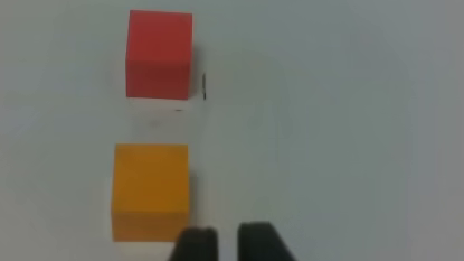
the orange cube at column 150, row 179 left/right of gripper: left
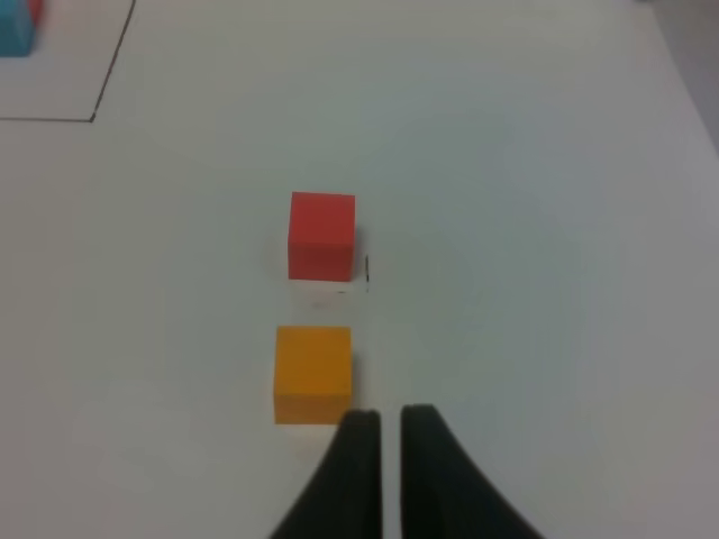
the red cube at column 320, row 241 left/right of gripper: left
